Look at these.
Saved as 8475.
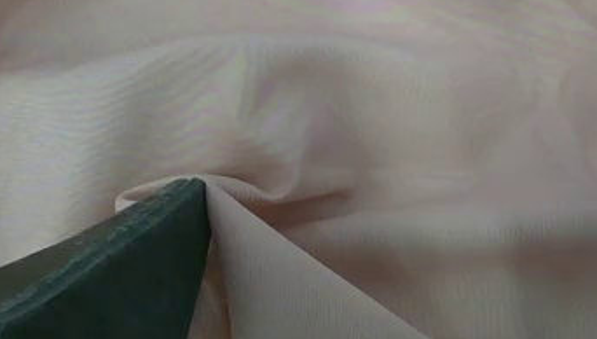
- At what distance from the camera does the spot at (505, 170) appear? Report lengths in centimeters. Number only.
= 16.5
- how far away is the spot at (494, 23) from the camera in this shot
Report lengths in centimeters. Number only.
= 18.1
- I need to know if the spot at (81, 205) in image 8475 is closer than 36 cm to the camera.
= yep
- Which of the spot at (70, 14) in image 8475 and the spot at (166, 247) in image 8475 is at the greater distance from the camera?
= spot at (70, 14) in image 8475
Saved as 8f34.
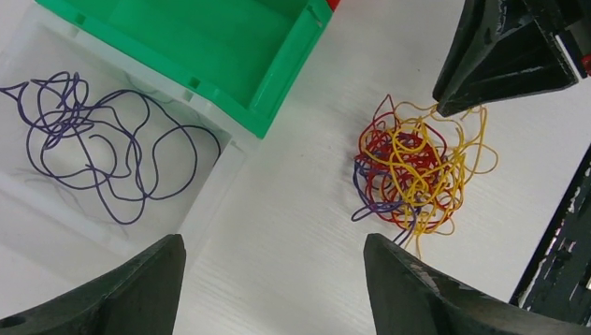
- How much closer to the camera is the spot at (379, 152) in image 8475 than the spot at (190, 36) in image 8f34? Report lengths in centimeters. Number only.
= 19.1
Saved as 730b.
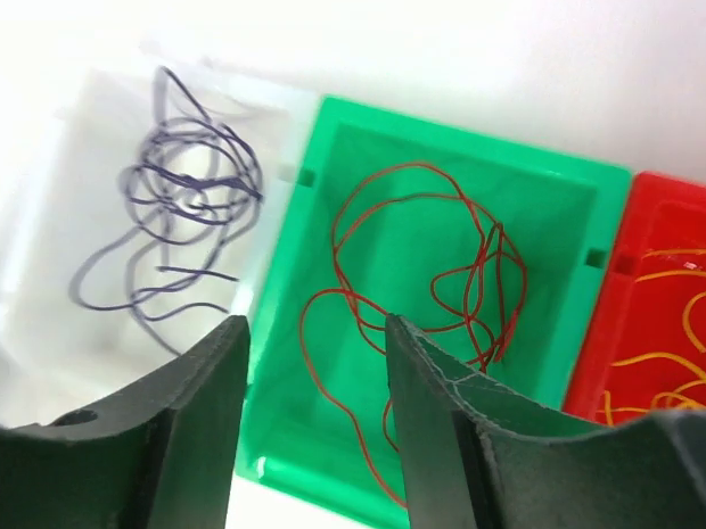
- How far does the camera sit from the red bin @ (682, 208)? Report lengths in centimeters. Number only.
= 18.3
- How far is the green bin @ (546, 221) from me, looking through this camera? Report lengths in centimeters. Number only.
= 22.1
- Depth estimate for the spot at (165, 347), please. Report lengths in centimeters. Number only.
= 27.9
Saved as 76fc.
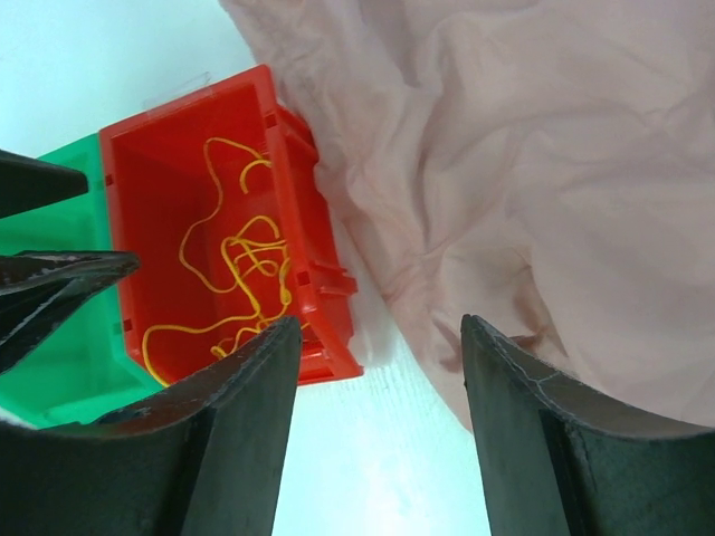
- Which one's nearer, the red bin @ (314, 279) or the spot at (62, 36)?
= red bin @ (314, 279)
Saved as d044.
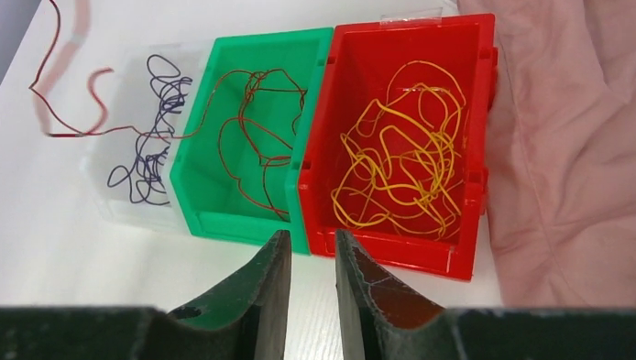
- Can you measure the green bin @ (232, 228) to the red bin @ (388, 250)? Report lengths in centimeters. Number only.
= 13.6
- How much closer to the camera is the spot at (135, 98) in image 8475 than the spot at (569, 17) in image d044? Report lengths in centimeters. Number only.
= 10.6
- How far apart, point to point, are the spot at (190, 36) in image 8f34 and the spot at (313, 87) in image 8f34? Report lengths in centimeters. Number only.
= 11.6
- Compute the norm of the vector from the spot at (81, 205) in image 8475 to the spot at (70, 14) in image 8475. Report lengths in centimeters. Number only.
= 4.5
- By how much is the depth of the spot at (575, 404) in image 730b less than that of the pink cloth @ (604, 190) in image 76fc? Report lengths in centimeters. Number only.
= 6.3
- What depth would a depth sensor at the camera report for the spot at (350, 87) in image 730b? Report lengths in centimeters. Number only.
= 27.9
